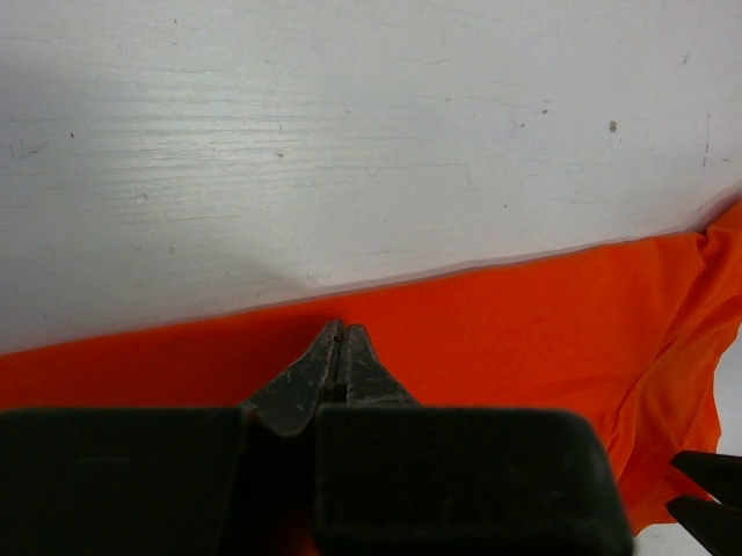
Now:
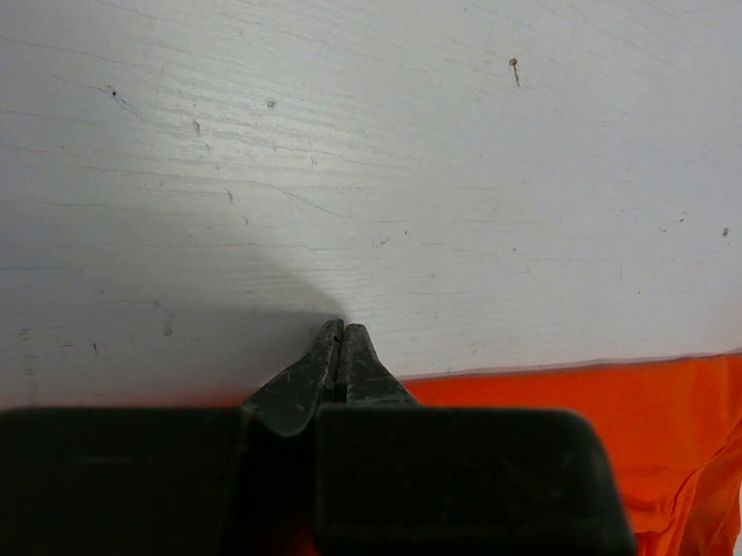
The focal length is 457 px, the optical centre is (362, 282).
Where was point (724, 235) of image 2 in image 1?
[611, 131]
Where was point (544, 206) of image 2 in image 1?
[312, 94]
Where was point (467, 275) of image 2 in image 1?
[206, 193]
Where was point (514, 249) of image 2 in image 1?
[278, 155]
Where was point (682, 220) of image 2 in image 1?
[544, 111]
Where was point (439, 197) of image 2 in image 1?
[115, 84]
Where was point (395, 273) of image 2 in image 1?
[71, 196]
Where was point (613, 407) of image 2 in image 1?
[504, 349]
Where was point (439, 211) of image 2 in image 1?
[123, 104]
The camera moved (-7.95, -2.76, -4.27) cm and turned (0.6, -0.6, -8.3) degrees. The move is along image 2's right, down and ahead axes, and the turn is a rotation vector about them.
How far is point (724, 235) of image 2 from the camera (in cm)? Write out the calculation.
Same point in image 1: (611, 131)
Lens distortion: small
Without the rotation = (611, 131) rotated by (-0.6, 0.6, 8.3) degrees = (635, 173)
Disparity in x = 635 - 724 = -89 px
Pixels from centre = 635 - 362 = 273 px
Depth = (focal length · move right - pixels from centre · move ahead) / disparity = (457 · (-7.95) - 273 · (-4.27)) / (-89) = (-3633.15 - (-1165.71)) / (-89) = -2467.44 / (-89) = 27.7 cm
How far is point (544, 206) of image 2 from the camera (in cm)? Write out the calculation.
Same point in image 1: (312, 94)
Lens distortion: small
Without the rotation = (312, 94) rotated by (-0.6, 0.6, 8.3) degrees = (344, 95)
Disparity in x = 344 - 544 = -200 px
Pixels from centre = 344 - 362 = -18 px
Depth = (focal length · move right - pixels from centre · move ahead) / disparity = (457 · (-7.95) - (-18) · (-4.27)) / (-200) = (-3633.15 - 76.86) / (-200) = -3710.01 / (-200) = 18.6 cm
